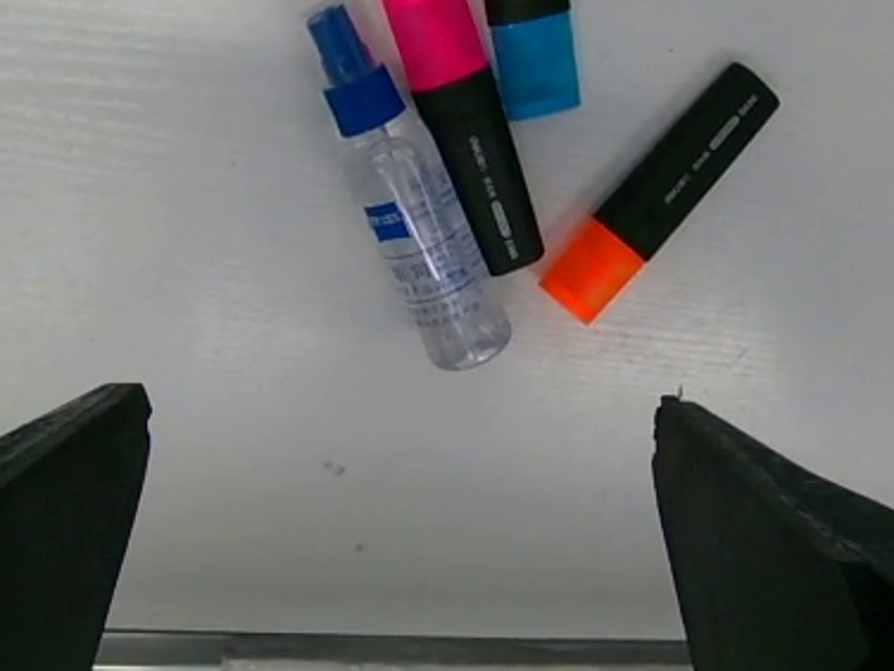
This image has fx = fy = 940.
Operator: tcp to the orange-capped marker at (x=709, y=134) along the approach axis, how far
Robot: 17.2cm
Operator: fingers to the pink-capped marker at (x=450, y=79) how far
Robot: 17.9cm
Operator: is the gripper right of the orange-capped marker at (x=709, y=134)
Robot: no
